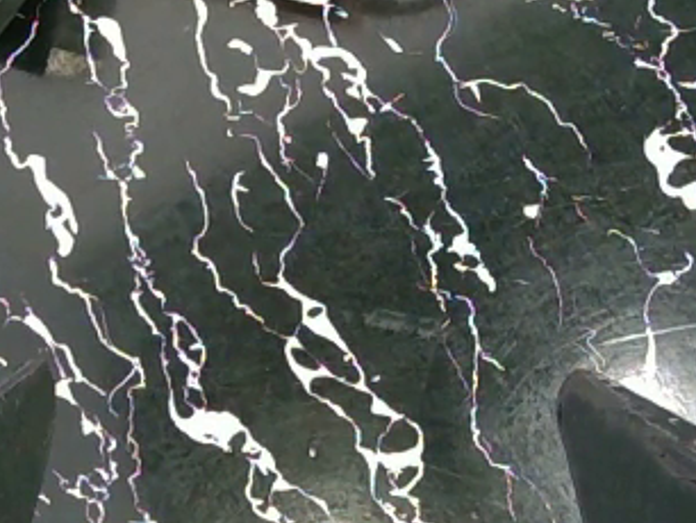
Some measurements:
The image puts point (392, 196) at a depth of 37 centimeters.
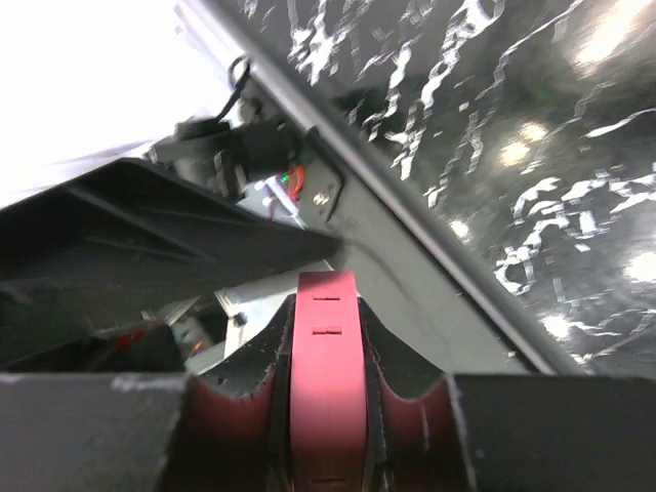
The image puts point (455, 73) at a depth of 27 centimeters.
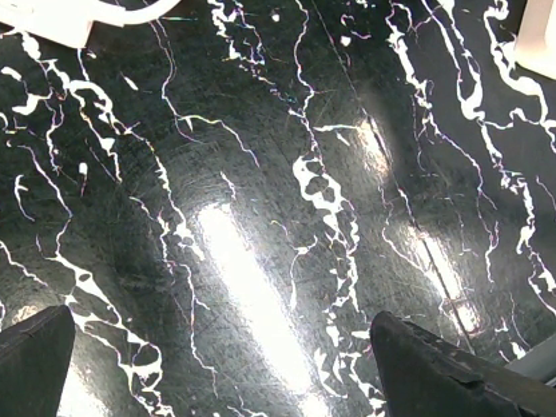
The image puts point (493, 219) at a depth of 38 centimeters.
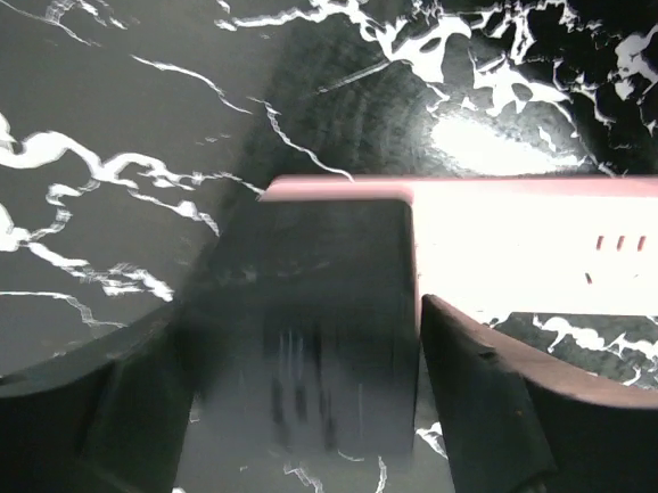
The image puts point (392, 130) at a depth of 19 centimeters.
